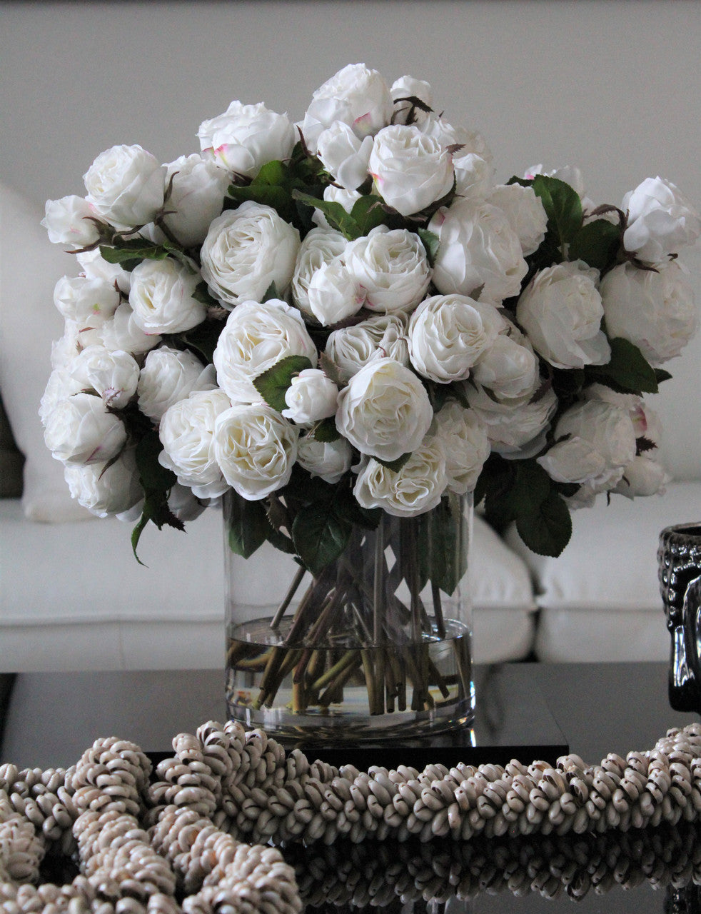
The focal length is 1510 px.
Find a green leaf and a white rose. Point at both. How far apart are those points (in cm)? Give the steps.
Green leaf: pixel (560, 206), depth ≈ 105.1 cm
White rose: pixel (565, 315), depth ≈ 100.6 cm
Difference across the image ≈ 8.0 cm
Depth difference = 105.1 − 100.6 = 4.5 cm
Total distance = √(difference across the image² + depth difference²) = √(8.0² + 4.5²) = 9.2 cm
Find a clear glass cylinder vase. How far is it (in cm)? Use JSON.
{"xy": [355, 633], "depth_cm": 109.0}
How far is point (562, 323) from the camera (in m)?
1.008
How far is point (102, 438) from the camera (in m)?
1.032
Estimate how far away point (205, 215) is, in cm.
104.9
